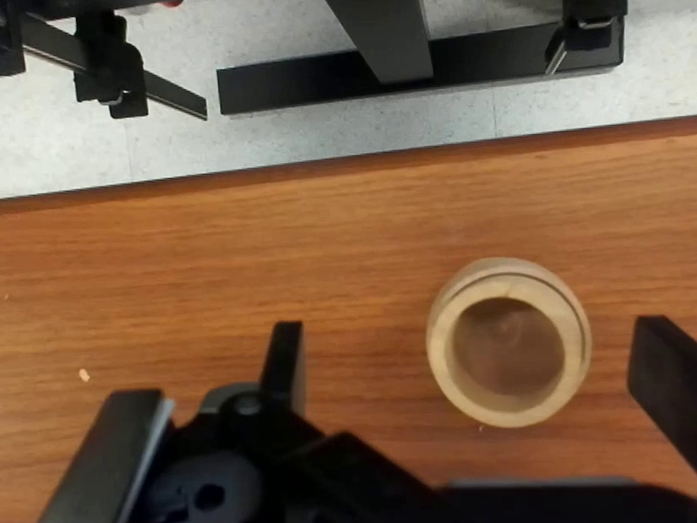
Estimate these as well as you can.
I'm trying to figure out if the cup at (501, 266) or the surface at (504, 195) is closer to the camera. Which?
the cup at (501, 266)

